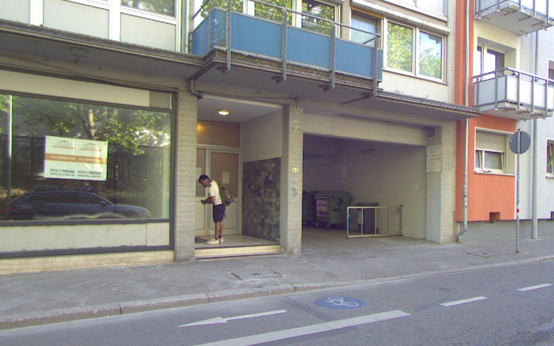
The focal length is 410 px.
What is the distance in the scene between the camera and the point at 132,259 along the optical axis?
7.83 m

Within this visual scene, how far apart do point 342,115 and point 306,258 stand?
4110 millimetres

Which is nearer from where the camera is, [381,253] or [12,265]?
[12,265]

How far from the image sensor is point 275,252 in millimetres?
9227

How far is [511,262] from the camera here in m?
9.22

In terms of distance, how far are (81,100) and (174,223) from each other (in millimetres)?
2746

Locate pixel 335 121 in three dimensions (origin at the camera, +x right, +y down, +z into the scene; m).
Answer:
(1.55, -1.31, 10.86)

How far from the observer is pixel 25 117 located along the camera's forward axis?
1212cm

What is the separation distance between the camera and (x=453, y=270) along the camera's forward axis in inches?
327

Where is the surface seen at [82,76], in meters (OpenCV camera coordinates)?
(-3.50, -1.68, 7.52)

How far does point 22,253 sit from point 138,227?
191 cm

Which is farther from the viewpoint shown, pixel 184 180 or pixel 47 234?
pixel 184 180

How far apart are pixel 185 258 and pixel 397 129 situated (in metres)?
7.17

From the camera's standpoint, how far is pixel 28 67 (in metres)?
7.13

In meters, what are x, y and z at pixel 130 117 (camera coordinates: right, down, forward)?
(-3.24, -1.18, 9.15)

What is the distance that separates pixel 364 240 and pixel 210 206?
4554 mm

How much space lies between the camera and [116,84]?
7.79m

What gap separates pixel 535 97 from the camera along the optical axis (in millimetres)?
12275

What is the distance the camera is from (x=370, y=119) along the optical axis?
11427 mm

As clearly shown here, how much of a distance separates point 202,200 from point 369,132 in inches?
198

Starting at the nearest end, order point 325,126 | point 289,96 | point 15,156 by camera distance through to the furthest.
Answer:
point 289,96 < point 325,126 < point 15,156

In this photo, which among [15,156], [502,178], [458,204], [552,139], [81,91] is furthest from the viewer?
[15,156]

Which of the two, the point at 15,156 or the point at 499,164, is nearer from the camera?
the point at 499,164
